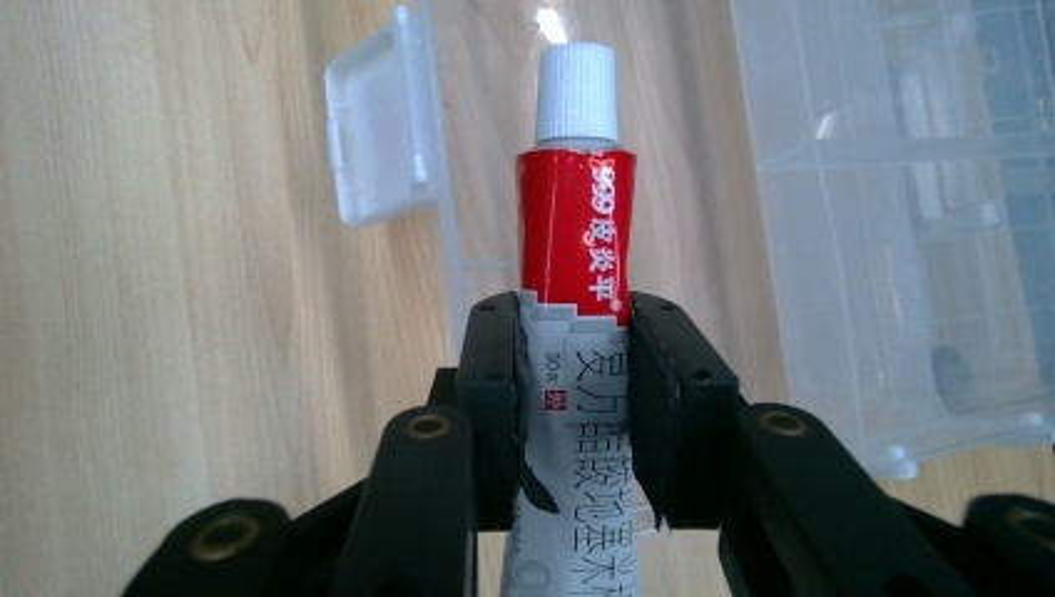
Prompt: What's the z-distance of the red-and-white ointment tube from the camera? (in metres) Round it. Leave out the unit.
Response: 0.09

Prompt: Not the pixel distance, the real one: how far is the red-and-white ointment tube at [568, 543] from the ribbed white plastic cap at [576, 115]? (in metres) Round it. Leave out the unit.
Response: 0.07

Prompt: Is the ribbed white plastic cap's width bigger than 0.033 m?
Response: no

